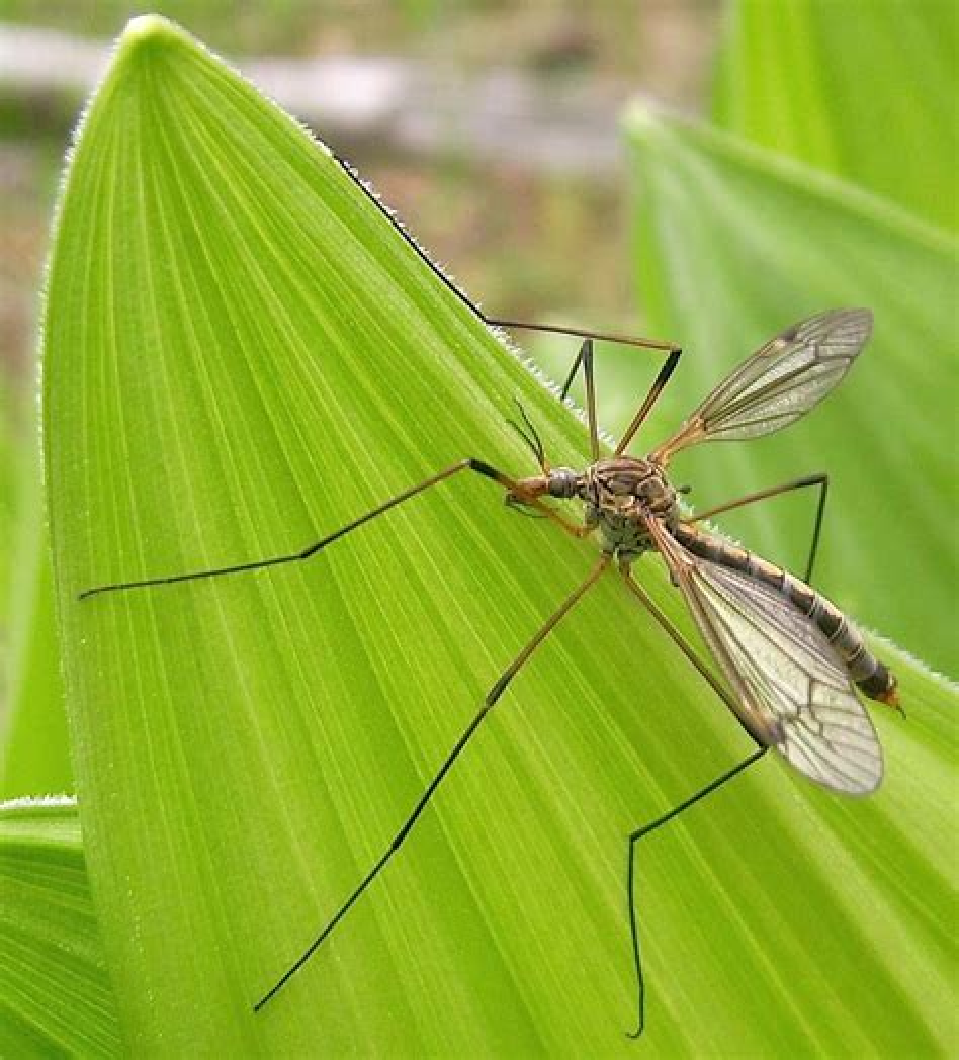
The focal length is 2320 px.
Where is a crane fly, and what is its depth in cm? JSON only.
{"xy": [711, 575], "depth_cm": 10.8}
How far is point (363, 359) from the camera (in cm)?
8.9
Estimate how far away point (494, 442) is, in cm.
9.2
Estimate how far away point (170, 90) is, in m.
0.086
